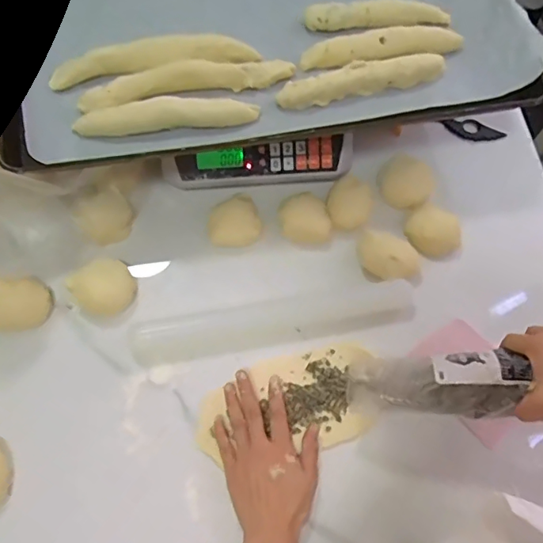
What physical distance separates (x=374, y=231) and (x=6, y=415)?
45.6 cm

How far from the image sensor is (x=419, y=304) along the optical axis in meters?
0.658

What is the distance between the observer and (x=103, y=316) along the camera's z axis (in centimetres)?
58.0

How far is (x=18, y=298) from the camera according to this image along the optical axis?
21.88 inches

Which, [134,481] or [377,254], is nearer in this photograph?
[134,481]

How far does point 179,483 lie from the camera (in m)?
0.533

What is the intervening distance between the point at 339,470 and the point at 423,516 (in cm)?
9.4

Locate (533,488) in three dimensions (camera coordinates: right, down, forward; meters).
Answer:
(0.381, 0.317, 0.761)

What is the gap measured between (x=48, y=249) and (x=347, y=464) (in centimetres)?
41.0

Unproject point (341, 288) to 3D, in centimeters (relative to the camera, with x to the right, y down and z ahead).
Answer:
(8.3, 2.0, 61.5)

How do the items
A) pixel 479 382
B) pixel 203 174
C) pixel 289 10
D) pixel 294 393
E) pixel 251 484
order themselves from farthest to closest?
pixel 289 10 → pixel 203 174 → pixel 294 393 → pixel 251 484 → pixel 479 382

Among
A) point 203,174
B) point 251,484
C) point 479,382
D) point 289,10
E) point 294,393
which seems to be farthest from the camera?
point 289,10

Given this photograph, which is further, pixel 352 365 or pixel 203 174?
pixel 203 174

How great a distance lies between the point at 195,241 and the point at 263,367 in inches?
6.72

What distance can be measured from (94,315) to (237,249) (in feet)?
0.582

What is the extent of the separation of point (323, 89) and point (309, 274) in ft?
0.688

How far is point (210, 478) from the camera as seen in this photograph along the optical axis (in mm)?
534

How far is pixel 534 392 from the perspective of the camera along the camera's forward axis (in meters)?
0.428

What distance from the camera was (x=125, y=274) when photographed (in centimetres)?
58.5

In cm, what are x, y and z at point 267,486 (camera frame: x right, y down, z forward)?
(-0.4, 20.5, 49.7)

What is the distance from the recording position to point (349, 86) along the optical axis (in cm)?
59.4

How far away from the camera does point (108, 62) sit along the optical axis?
58.0 cm
